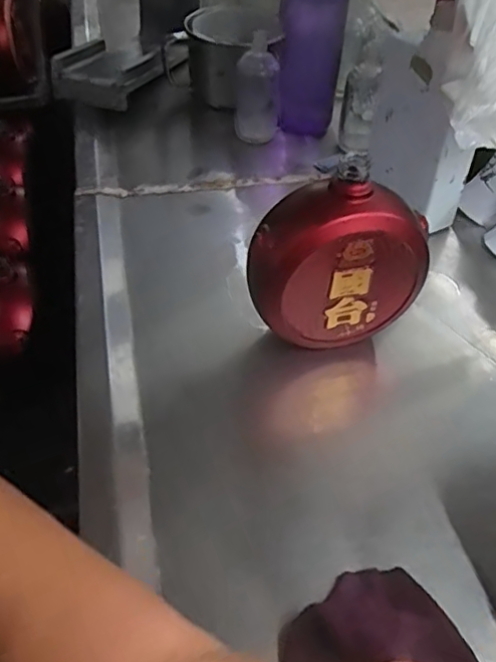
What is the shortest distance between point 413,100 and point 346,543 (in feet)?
1.317

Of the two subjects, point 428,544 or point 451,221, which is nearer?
point 428,544

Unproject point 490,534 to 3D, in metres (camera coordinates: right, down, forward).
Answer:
(0.155, 0.130, 0.381)

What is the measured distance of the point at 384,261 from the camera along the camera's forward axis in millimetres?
431

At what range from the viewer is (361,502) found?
15.78 inches

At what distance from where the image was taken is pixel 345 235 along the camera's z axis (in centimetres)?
40.1

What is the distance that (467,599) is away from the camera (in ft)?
1.177

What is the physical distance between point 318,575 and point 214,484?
3.66 inches

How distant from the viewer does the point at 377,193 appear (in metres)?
0.405

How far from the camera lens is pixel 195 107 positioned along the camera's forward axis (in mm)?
768

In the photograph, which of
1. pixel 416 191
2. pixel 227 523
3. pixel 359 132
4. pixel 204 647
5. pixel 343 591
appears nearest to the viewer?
pixel 204 647

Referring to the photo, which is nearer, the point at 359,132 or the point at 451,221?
the point at 451,221

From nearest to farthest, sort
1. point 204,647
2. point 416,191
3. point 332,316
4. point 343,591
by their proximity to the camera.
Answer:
point 204,647, point 343,591, point 332,316, point 416,191

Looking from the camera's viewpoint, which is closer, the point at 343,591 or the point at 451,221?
the point at 343,591

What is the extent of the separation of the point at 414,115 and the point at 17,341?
0.478 metres

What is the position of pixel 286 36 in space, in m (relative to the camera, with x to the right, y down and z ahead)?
(0.045, -0.344, 0.680)

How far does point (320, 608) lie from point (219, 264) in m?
0.332

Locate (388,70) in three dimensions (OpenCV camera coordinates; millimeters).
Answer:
(135, -251, 558)

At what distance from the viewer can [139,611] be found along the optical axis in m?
0.246

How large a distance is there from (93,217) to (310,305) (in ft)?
0.857

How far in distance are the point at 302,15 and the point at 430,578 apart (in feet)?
1.905

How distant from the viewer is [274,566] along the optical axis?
14.49 inches

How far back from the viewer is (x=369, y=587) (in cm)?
35.9
